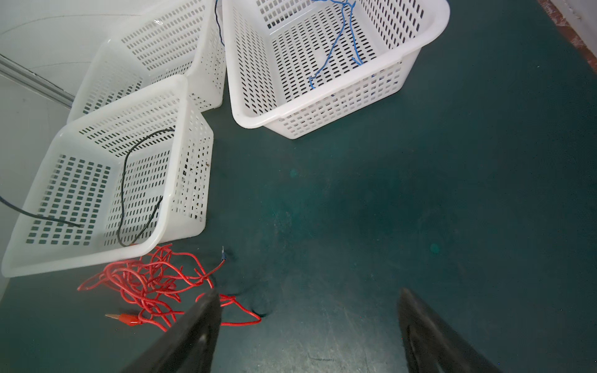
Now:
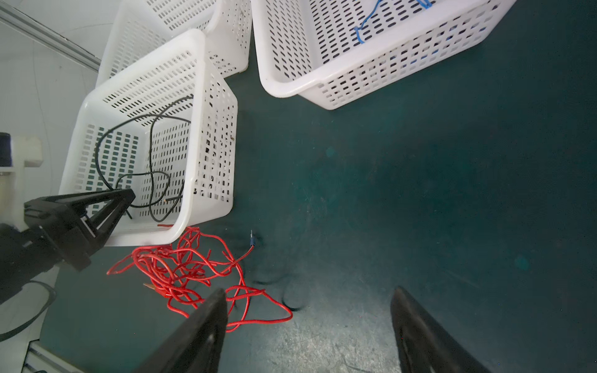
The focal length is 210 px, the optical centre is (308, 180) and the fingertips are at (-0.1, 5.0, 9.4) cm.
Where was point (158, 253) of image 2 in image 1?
[131, 268]
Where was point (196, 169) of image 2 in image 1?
[174, 190]
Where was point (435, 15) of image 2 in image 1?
[367, 69]
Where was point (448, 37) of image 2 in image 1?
[373, 87]
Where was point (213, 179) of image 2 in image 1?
[187, 201]
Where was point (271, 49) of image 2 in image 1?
[242, 91]
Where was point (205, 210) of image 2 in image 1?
[179, 226]
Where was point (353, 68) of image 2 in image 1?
[305, 106]
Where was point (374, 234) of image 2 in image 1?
[330, 238]
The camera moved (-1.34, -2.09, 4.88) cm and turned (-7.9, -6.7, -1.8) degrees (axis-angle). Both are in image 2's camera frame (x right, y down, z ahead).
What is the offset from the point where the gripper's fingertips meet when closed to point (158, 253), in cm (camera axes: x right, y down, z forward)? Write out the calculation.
In image 1: (131, 268)
Lens distortion: small, but non-square pixels can throw off triangulation
Estimated depth: about 24.7 cm
Right of the camera: about -17.7 cm
Down from the camera: about 8.2 cm
From the fingertips = (right, down, depth) - fingertips = (-17.7, 8.2, 24.7) - (-0.1, 5.0, 9.4) = (-17.6, 3.2, 15.3) cm
Would closing now pinch that exact spot? no
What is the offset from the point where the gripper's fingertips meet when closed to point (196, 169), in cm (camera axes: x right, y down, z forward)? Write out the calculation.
In image 1: (174, 190)
Lens distortion: small, but non-square pixels can throw off triangulation
Estimated depth: about 22.8 cm
Right of the camera = (x - centre x) * depth / focal length = (196 - 308) * 22.8 / 210 = -12.2 cm
Down from the camera = (y - centre y) * depth / focal length = (169 - 180) * 22.8 / 210 = -1.2 cm
From the fingertips = (right, down, depth) - fingertips = (-12.2, -1.2, 22.8) - (-0.1, 5.0, 9.4) = (-12.1, -6.2, 13.4) cm
Would closing now pinch that exact spot? no
